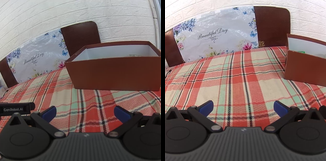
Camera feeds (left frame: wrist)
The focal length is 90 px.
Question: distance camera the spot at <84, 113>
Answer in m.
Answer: The camera is 0.210m from the spot at <84, 113>.

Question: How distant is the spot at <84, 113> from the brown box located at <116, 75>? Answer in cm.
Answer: 12.0cm

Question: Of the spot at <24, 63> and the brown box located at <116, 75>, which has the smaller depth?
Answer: The brown box located at <116, 75>, it seems.

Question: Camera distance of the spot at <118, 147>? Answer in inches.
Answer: The camera is 1.5in from the spot at <118, 147>.

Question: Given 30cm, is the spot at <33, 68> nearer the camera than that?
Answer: No

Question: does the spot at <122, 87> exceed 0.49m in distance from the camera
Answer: No

